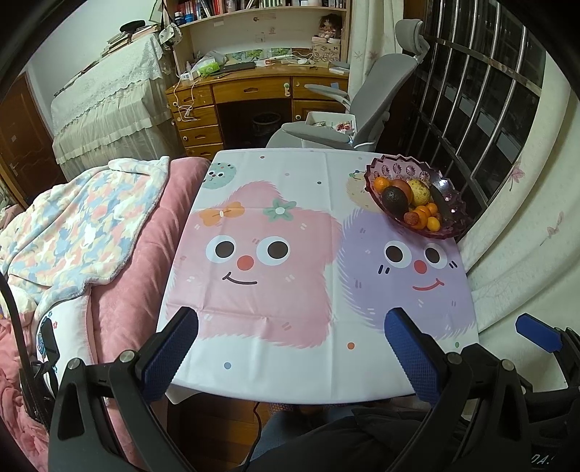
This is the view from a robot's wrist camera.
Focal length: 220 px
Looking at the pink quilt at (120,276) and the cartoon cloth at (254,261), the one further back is the pink quilt.
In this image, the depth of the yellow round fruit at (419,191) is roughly 45.9 cm.
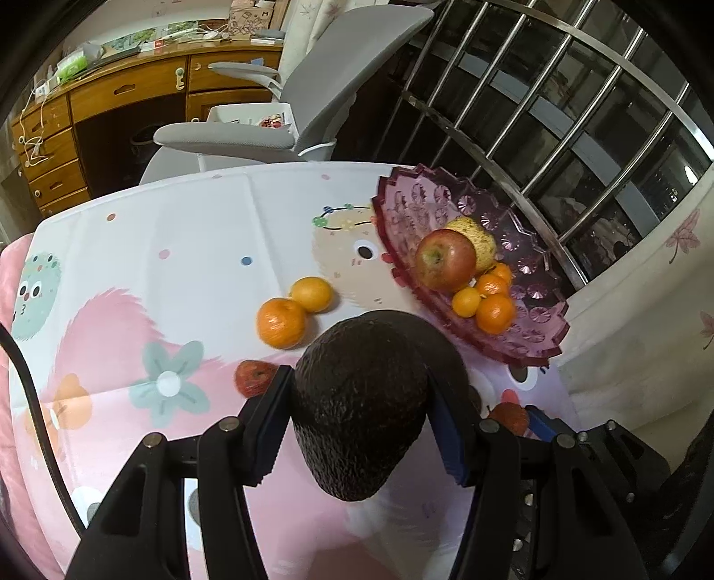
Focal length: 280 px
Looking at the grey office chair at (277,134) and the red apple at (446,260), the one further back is the grey office chair.
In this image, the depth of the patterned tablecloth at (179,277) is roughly 21.8 cm.
